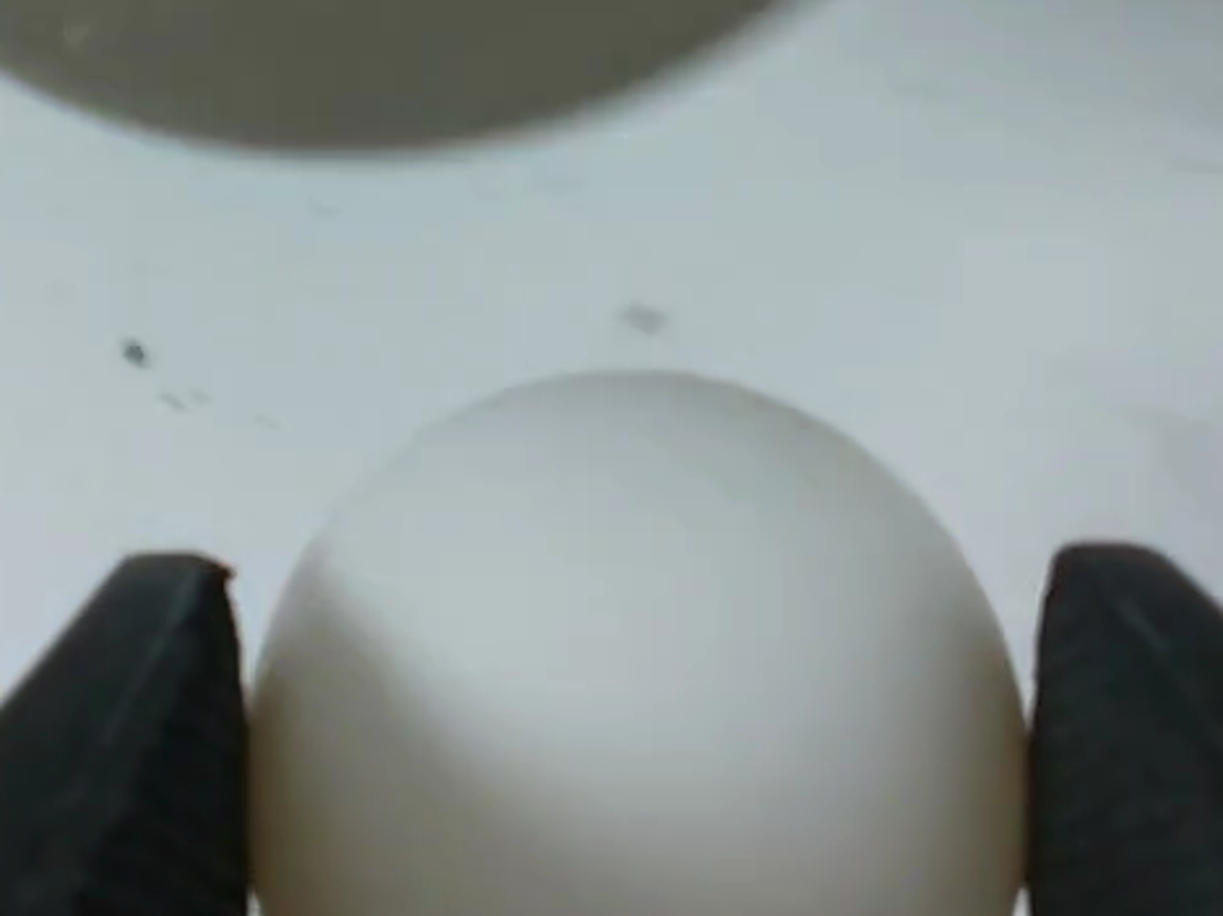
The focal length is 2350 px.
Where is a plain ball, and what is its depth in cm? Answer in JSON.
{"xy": [638, 709], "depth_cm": 10.3}
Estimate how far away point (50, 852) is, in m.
0.087
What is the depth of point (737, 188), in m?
0.212
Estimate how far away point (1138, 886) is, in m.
0.100
